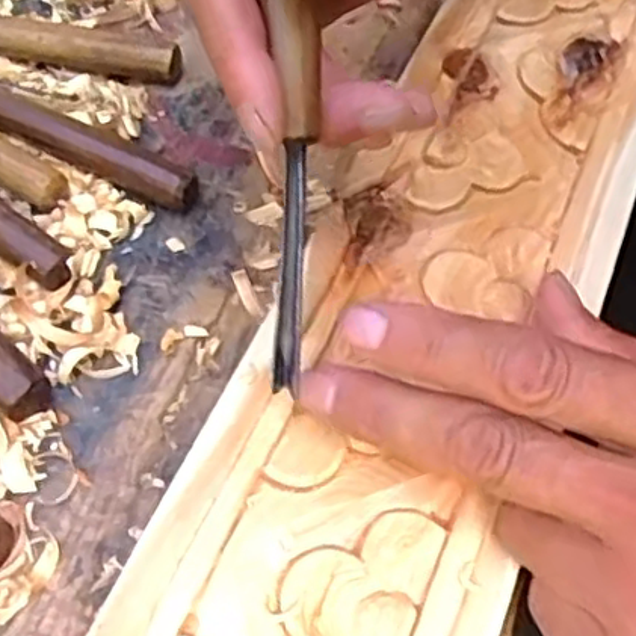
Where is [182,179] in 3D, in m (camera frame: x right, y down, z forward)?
(-0.051, -0.053, 0.328)

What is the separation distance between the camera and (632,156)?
0.337m

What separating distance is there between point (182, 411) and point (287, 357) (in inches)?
2.67

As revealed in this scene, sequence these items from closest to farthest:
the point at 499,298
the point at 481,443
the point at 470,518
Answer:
1. the point at 481,443
2. the point at 470,518
3. the point at 499,298

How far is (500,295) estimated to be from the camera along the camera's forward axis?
30.0 cm

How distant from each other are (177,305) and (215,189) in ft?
0.182

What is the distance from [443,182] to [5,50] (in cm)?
19.9

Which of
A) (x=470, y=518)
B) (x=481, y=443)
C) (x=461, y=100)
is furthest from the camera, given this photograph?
(x=461, y=100)

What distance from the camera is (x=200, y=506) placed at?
256 mm

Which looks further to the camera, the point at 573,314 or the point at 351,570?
the point at 573,314

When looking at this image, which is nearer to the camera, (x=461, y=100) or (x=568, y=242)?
(x=568, y=242)

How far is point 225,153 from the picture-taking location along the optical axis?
0.357m

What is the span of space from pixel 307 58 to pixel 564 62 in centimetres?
16.4

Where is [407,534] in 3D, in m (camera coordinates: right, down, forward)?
(0.025, 0.060, 0.256)

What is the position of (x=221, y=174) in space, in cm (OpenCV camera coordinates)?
(-3.9, -5.8, 35.2)

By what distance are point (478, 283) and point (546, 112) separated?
88 mm

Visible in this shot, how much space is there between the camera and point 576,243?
1.029 feet

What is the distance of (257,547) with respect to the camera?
25.0 cm

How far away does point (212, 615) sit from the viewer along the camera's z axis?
9.50 inches

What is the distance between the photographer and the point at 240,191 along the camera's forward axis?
347 mm

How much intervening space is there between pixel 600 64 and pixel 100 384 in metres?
0.236

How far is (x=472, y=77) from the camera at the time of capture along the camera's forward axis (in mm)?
352
